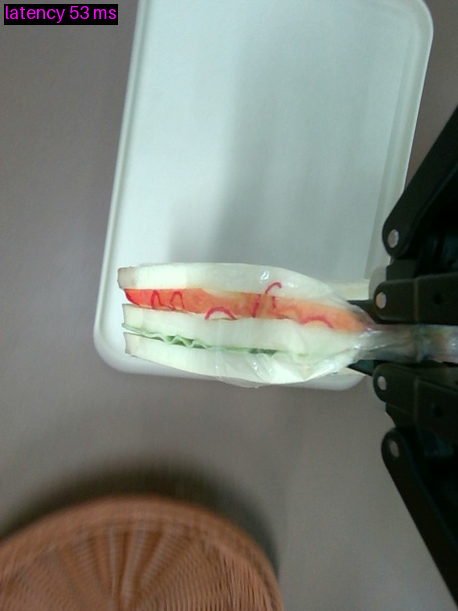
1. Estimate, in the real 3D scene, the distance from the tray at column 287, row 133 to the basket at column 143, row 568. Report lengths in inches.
16.4in
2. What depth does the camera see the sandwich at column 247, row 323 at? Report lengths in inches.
5.5in
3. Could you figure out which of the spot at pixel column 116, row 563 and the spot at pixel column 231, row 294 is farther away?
The spot at pixel column 116, row 563
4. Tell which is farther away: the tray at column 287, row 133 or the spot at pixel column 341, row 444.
The spot at pixel column 341, row 444
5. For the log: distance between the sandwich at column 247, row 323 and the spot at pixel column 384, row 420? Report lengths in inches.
12.8in
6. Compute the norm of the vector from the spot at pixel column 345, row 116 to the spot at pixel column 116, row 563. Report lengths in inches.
18.0in
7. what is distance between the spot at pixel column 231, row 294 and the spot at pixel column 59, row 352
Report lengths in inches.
8.9in
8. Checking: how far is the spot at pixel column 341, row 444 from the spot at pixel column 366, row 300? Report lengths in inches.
11.9in
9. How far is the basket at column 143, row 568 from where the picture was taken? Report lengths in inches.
13.2in
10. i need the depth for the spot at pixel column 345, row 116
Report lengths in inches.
13.6in
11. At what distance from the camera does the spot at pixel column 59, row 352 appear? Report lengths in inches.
12.3in
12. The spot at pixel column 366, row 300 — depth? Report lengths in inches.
5.2in
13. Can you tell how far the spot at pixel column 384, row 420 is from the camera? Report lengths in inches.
15.7in
